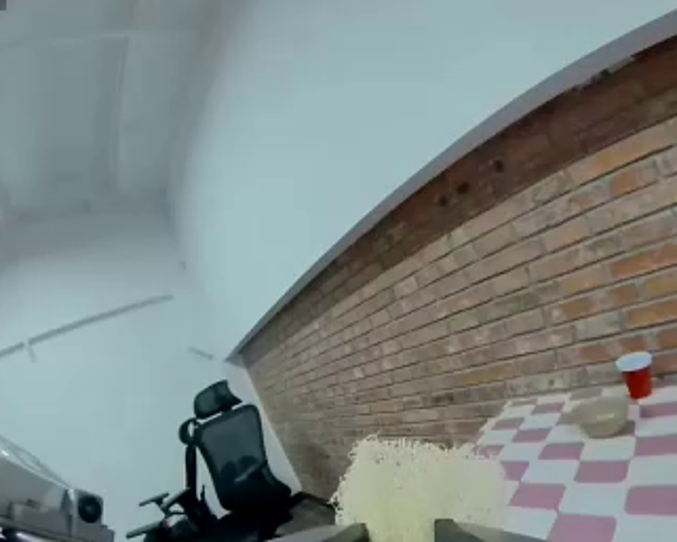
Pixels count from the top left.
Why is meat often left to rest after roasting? Resting lets the juices settle back through the meat, so less is lost when it is carved.
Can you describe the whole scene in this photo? A tilted view shows a room with pale walls and a long stretch of brick. A black office chair stands near the corner, and a table with a pink and white checkered cover holds a red cup and a bowl. In the foreground, a pale, stringy block sits at the gripper's fingers.
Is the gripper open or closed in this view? Its fingers are apart, with a pale, stringy block between them.
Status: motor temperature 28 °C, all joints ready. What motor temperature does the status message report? The motor temperature is reported as 28 °C.
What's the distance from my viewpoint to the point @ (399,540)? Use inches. Estimated at 3.2 inches.
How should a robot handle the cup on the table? It should grip the cup gently around its sides and keep it upright, so that it isn't crushed or tipped over.
